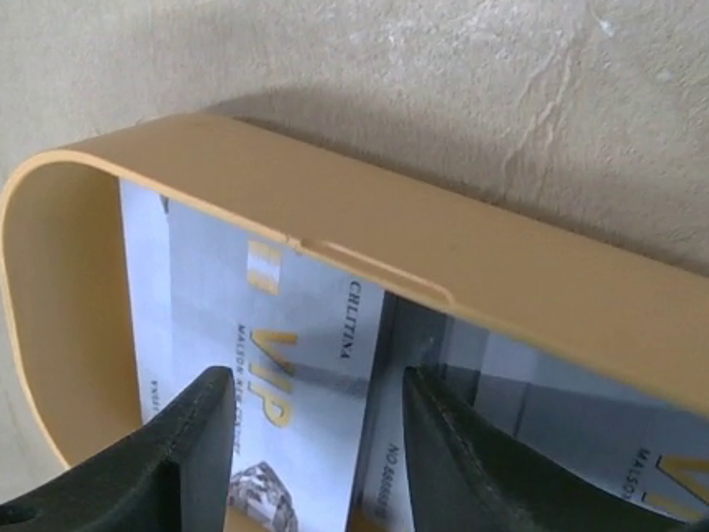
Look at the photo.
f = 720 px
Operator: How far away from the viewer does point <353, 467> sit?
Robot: As far as I can tell, point <353, 467> is 6.1 inches from the camera.
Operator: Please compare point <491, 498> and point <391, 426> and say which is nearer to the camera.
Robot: Of point <491, 498> and point <391, 426>, the lower depth value goes to point <491, 498>.
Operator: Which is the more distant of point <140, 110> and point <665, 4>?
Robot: Of point <140, 110> and point <665, 4>, the more remote from the camera is point <140, 110>.
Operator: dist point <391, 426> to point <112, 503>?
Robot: In the real scene, point <391, 426> and point <112, 503> are separated by 3.6 inches, point to point.
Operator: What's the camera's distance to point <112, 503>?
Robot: Along the camera's viewing axis, point <112, 503> is 3.0 inches out.
